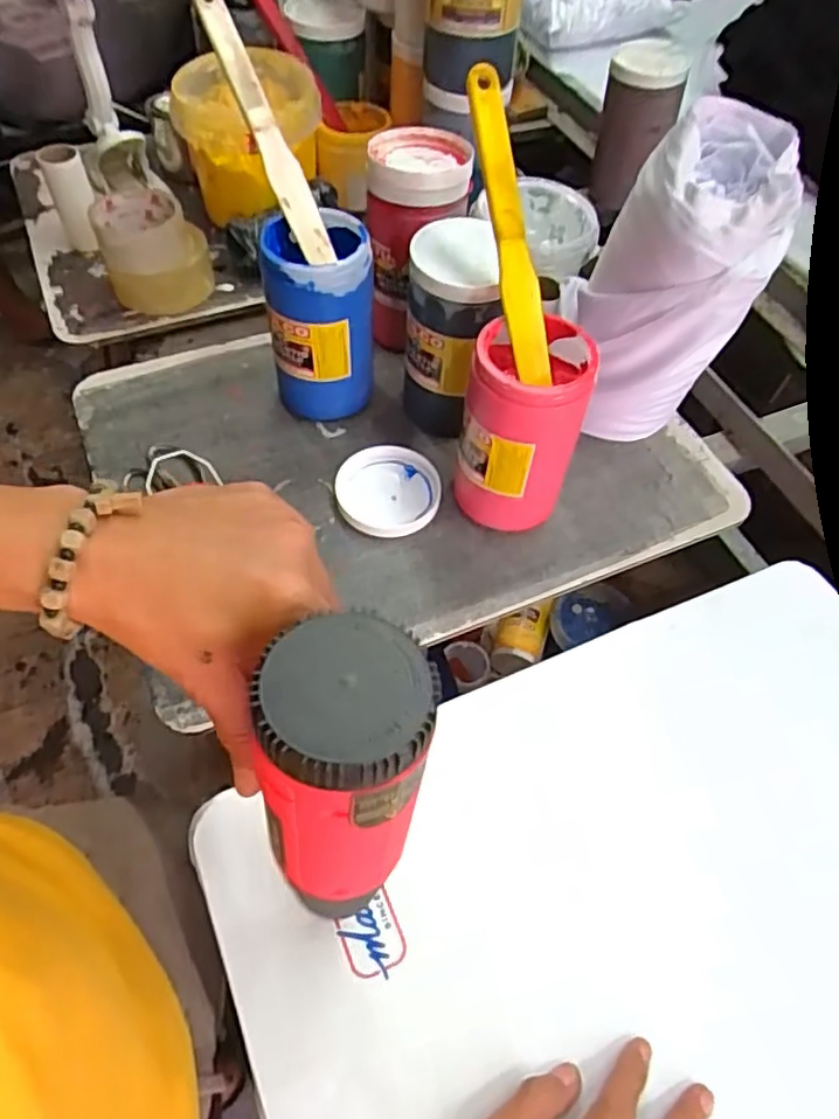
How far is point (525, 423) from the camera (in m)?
0.542
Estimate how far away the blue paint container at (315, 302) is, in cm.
65.2
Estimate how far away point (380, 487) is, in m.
0.638
